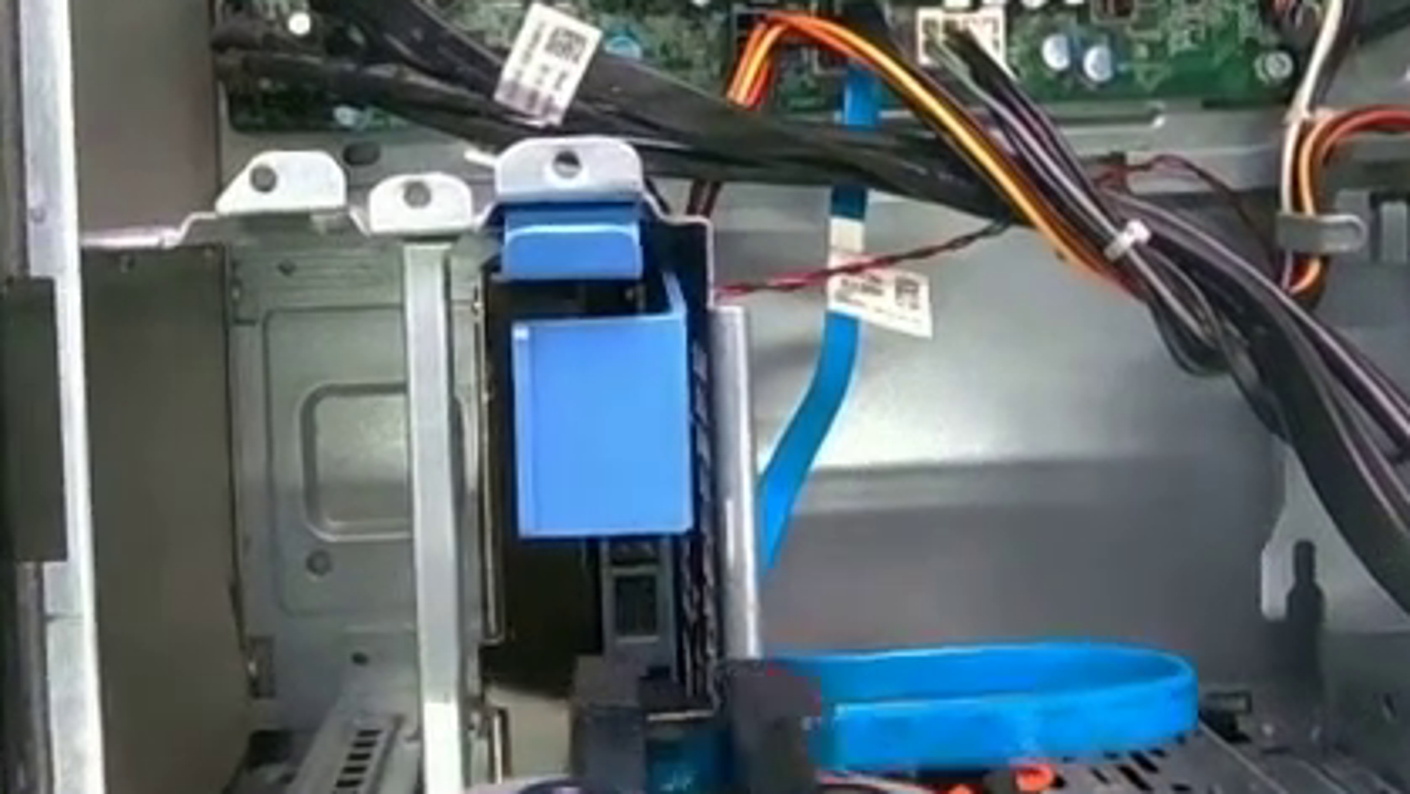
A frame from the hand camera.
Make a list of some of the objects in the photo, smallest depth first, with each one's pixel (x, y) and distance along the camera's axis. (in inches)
blue plastic drive caddy: [604, 428]; 6.3 in
blue plastic strap: [957, 708]; 6.4 in
blue plastic strap: [826, 395]; 9.9 in

